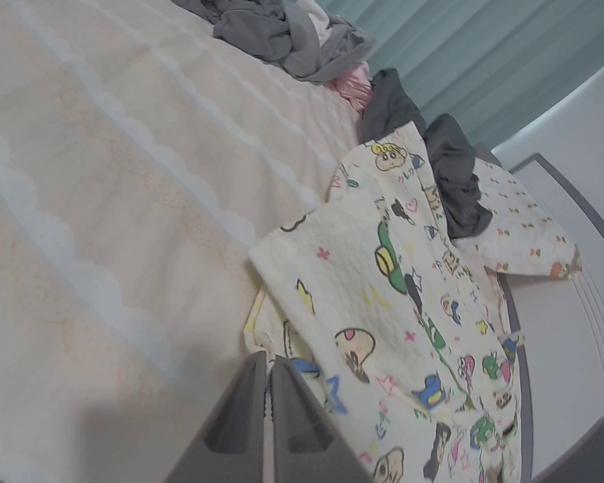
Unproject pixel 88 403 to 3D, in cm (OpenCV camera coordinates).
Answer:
(-7.5, 6.2, 6.0)

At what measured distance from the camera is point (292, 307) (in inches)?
4.55

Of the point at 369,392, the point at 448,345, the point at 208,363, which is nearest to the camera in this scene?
the point at 208,363

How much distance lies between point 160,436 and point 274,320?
0.240 ft

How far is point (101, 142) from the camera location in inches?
3.97

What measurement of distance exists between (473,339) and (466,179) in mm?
241

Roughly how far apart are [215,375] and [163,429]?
32mm

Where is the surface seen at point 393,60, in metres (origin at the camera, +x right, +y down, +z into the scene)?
(0.525, -0.962, 1.105)

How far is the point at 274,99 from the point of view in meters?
0.25

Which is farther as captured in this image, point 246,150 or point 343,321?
point 246,150

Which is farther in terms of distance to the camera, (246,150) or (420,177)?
(420,177)

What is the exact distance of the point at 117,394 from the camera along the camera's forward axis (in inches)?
2.70

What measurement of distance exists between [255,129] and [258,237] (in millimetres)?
109

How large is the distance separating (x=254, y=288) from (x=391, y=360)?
0.10 m

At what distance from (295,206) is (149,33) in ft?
0.74

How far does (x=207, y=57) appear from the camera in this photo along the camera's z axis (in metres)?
0.21

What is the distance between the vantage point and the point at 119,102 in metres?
0.12

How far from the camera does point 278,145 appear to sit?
0.21 metres

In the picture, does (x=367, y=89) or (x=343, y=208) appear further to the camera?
(x=367, y=89)

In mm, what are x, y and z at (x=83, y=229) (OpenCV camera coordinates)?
(-95, -4, 82)

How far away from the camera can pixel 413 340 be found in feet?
0.47

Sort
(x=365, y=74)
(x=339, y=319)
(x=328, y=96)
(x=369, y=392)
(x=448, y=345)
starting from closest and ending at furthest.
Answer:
(x=369, y=392) < (x=339, y=319) < (x=448, y=345) < (x=328, y=96) < (x=365, y=74)

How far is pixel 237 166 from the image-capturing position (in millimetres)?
164
